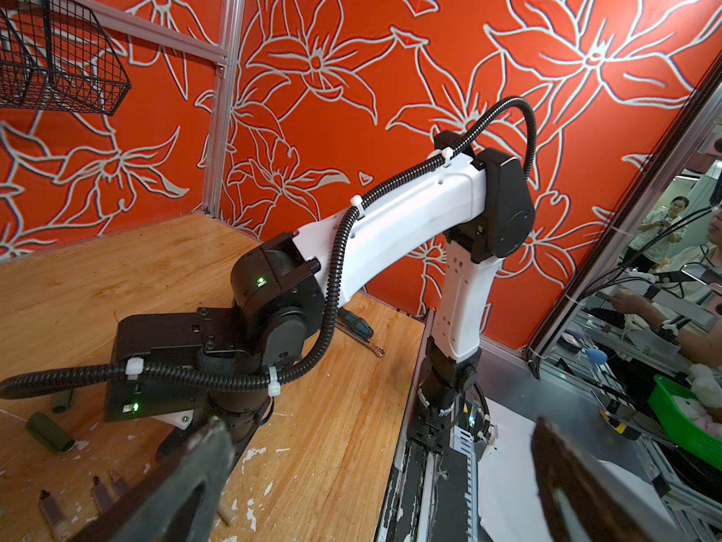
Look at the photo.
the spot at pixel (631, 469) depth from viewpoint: 23 in
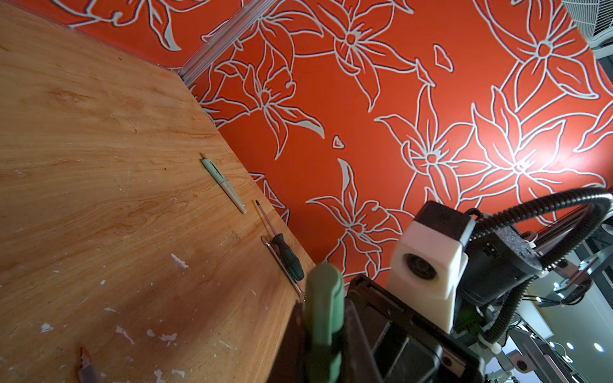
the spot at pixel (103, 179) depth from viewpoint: 12 in
